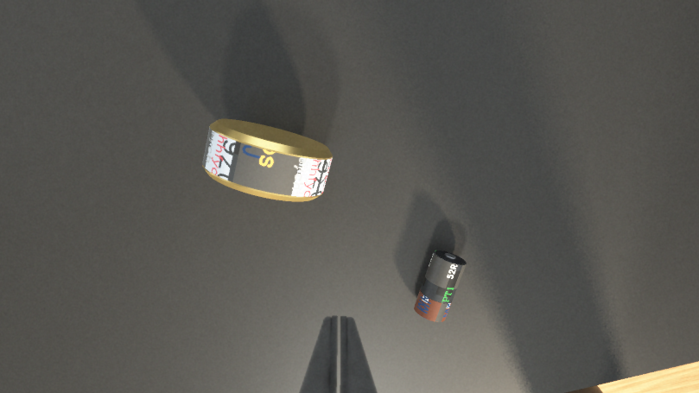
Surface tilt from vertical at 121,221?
90 degrees
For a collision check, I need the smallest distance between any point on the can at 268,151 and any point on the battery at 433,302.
0.100 m
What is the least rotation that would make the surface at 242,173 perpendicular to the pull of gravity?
8 degrees
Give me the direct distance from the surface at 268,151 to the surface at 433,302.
0.174 m
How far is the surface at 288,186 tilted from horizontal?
32 degrees
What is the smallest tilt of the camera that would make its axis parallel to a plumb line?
12 degrees
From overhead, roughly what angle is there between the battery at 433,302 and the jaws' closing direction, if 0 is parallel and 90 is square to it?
75 degrees
